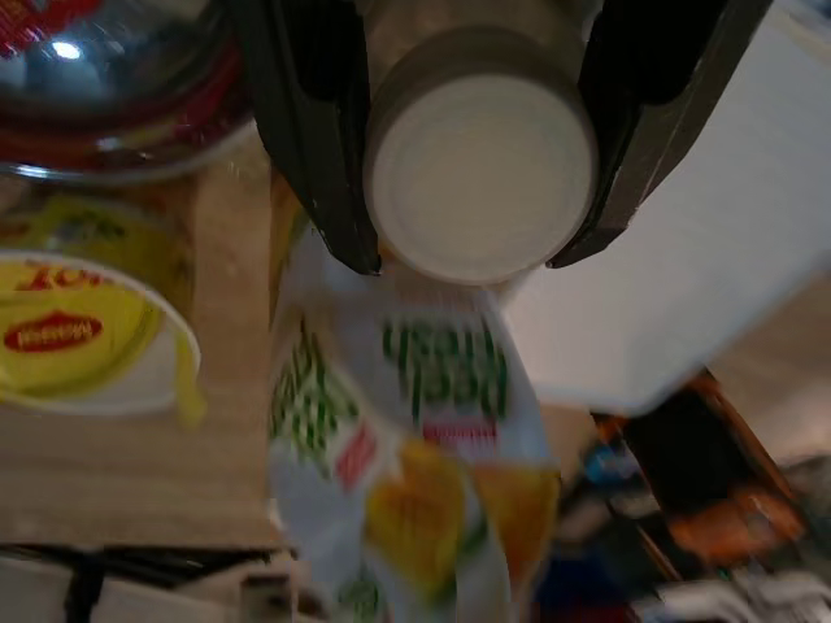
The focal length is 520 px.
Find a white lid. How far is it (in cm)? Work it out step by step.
Location: (481, 184)
Edge pixels: (366, 177), (594, 177)
Span in the image = 594 - 366 = 228 px
True span ≈ 3.3 cm
Distance = focal length × true span / span in the image = 520 × 3.3 / 228 = 7.5 cm
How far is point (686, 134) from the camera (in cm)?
6.8
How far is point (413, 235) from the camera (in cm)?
8.2
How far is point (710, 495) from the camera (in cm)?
28.5
